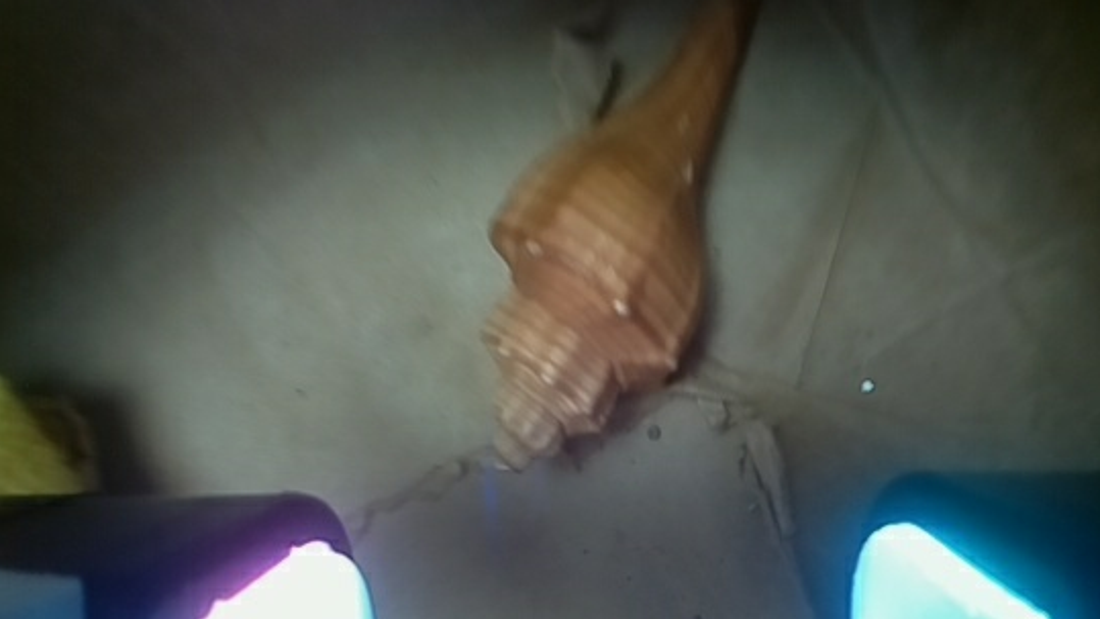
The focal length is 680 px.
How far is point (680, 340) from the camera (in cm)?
9.4
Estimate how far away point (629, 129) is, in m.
0.103
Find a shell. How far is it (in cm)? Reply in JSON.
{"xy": [596, 231], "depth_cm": 9.2}
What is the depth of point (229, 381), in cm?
11.7
